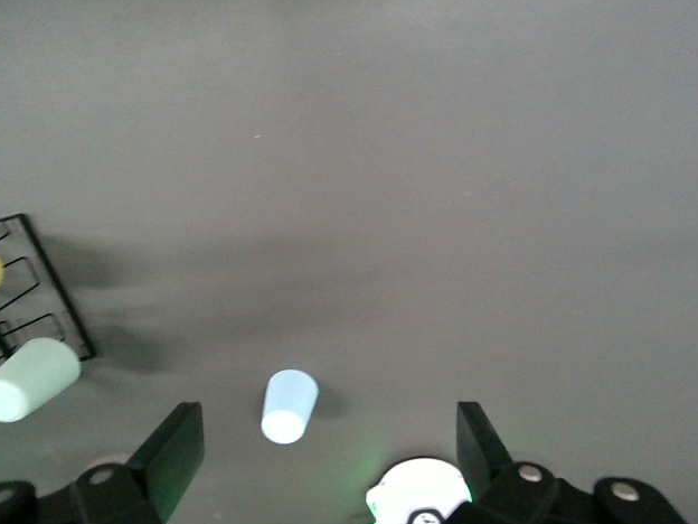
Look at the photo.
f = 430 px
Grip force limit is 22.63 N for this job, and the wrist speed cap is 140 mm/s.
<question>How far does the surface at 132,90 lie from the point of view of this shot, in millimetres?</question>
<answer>511</answer>
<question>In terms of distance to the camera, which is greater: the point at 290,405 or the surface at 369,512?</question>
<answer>surface at 369,512</answer>
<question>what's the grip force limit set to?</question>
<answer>The grip force limit is 22.63 N.</answer>
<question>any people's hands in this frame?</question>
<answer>No, none visible.</answer>
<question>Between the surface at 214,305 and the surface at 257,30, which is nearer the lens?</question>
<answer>surface at 257,30</answer>
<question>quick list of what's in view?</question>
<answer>A black wire rack, a pale green cylinder, a small white-blue cylinder, a rounded white object and black gripper fingers on a grey surface.</answer>
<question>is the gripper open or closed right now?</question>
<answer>The gripper is open, with its two black fingers spread apart.</answer>
